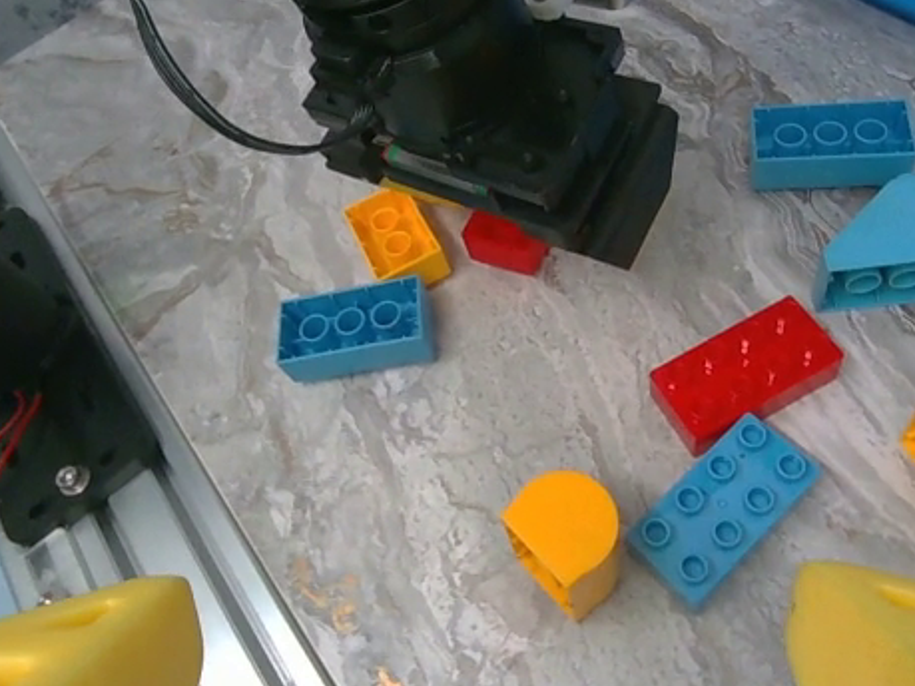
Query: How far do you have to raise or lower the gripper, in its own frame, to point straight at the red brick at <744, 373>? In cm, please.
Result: down by 7.0 centimetres
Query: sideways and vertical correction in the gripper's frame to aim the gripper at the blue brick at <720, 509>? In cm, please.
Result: right by 7.9 centimetres and down by 10.0 centimetres
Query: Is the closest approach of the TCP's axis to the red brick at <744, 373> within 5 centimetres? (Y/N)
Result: N
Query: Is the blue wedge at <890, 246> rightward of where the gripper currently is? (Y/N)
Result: Y
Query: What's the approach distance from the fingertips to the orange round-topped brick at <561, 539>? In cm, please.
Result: 11.6 centimetres
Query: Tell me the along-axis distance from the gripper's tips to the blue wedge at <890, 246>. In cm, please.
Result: 19.6 centimetres
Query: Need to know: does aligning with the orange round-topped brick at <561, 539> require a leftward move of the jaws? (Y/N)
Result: N
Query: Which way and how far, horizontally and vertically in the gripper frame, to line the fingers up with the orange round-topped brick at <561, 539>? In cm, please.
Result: right by 2.3 centimetres and down by 9.2 centimetres
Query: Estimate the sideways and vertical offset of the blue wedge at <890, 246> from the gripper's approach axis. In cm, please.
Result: right by 14.8 centimetres and down by 2.7 centimetres
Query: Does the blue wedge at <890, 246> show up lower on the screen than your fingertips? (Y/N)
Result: N
